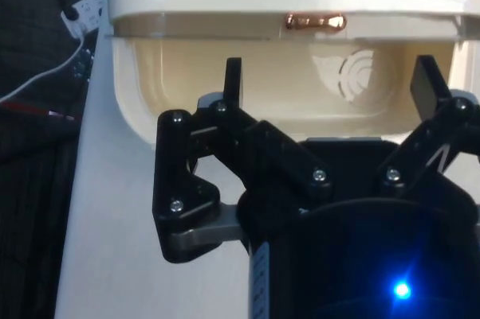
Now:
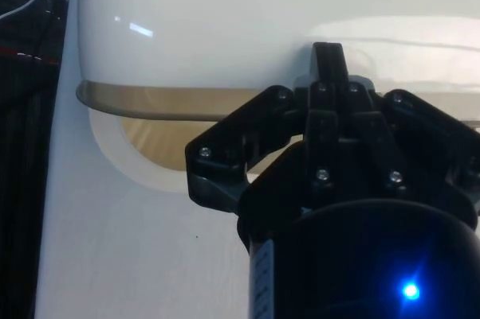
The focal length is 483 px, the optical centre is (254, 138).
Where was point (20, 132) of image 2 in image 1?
[48, 184]
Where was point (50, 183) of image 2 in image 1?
[76, 178]
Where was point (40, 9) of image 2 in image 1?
[73, 72]
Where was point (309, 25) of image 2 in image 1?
out of view
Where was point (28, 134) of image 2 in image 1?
[56, 186]
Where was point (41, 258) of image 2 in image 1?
[65, 251]
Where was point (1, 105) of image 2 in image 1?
[34, 145]
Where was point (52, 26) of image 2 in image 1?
[83, 87]
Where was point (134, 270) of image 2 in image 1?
[149, 263]
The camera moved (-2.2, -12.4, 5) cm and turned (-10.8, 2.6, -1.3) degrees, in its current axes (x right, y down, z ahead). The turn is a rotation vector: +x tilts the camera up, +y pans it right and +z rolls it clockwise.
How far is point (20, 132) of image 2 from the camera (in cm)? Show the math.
Match in image 1: (48, 184)
Lens distortion: small
Without the rotation = (48, 184) rotated by (10.8, -2.6, 1.3) degrees = (21, 88)
Disparity in y = 88 - 132 = -44 px
Pixels from centre = 88 - 138 = -50 px
Depth = (focal length * move down - pixels from centre * move ahead) / disparity = (483 * (-12.4) - (-50) * 5) / (-44) = (-5989.2 - (-250)) / (-44) = -5739.2 / (-44) = 130.4 cm
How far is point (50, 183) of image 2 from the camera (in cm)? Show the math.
Match in image 1: (76, 178)
Lens distortion: small
Without the rotation = (76, 178) rotated by (10.8, -2.6, 1.3) degrees = (50, 82)
Disparity in y = 82 - 183 = -101 px
Pixels from centre = 82 - 138 = -56 px
Depth = (focal length * move down - pixels from centre * move ahead) / disparity = (483 * (-12.4) - (-56) * 5) / (-101) = (-5989.2 - (-280)) / (-101) = -5709.2 / (-101) = 56.5 cm
